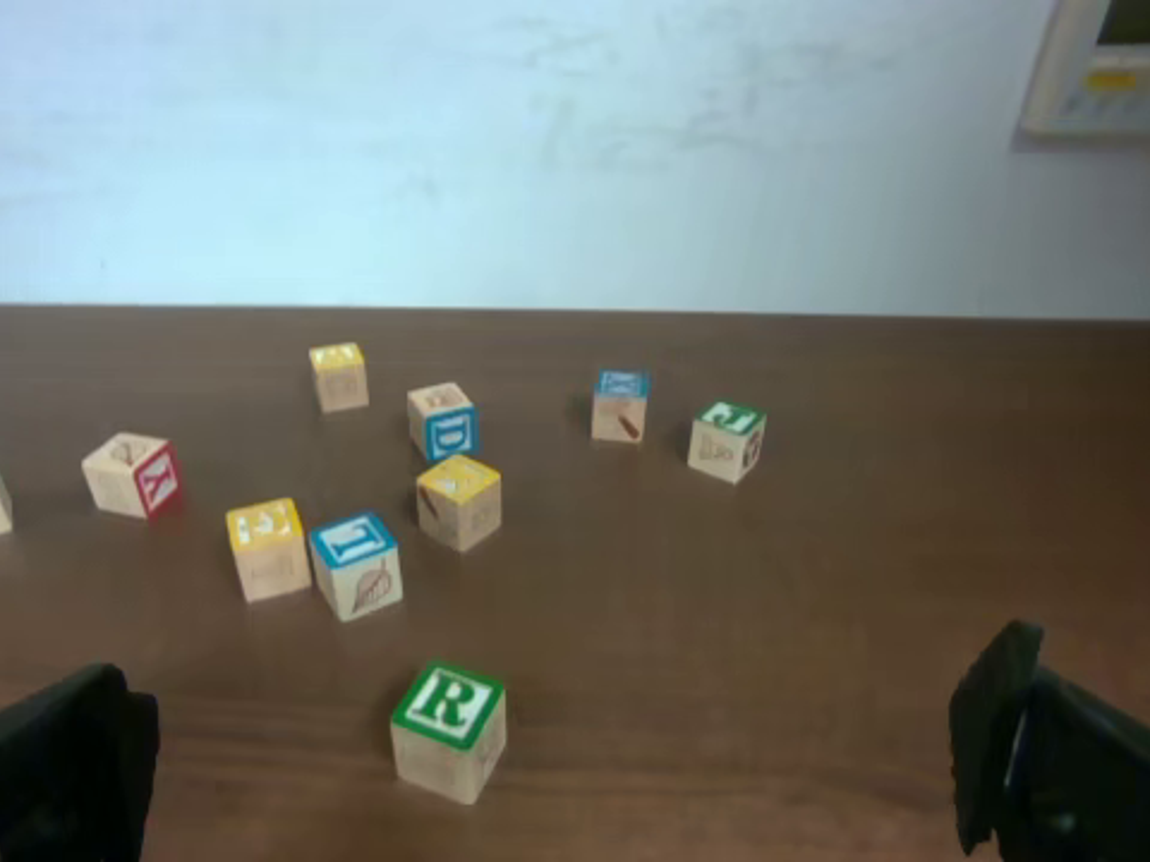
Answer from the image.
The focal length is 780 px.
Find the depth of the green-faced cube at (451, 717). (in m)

0.26 meters

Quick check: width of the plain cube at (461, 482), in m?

0.04 meters

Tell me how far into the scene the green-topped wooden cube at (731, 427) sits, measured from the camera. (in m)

0.42 meters

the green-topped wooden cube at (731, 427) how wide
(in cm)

4 centimeters

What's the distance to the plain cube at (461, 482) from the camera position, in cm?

37 centimeters

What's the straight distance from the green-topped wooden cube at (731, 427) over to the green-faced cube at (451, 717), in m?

0.23 meters

